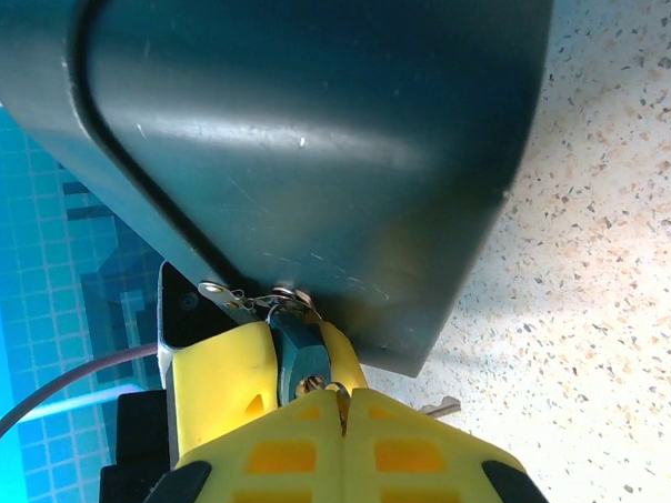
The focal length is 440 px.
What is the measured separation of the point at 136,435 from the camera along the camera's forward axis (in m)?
0.159

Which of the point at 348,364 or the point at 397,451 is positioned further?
the point at 348,364

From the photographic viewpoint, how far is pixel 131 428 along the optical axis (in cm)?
16.0

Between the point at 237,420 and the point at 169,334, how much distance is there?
0.303 feet

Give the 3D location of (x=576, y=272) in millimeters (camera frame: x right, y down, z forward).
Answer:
(101, 9, 181)

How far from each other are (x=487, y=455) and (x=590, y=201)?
0.461 feet

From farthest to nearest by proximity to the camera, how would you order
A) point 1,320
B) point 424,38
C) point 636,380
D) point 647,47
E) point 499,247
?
point 1,320 > point 499,247 > point 636,380 > point 647,47 > point 424,38

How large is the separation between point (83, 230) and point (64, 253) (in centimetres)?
4.6

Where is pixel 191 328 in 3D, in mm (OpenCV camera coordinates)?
(-63, 34, 192)

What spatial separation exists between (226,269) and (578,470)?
188mm

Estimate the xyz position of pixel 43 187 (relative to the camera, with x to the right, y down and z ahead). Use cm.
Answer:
(-46.3, -10.2, 68.7)

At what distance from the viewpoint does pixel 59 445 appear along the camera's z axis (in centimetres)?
64.2

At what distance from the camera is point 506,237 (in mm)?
215

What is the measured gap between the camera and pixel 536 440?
21.8 cm

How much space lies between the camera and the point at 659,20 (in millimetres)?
137

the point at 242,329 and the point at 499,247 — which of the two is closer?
the point at 242,329

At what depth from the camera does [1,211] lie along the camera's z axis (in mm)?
662

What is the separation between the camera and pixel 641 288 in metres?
0.156

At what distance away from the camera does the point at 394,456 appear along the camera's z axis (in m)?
0.068

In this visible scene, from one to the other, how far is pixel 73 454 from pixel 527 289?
71.2 centimetres

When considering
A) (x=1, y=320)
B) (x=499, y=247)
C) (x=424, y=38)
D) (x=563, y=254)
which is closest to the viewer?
(x=424, y=38)

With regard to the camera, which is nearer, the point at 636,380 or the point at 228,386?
the point at 228,386

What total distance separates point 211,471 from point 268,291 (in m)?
0.063
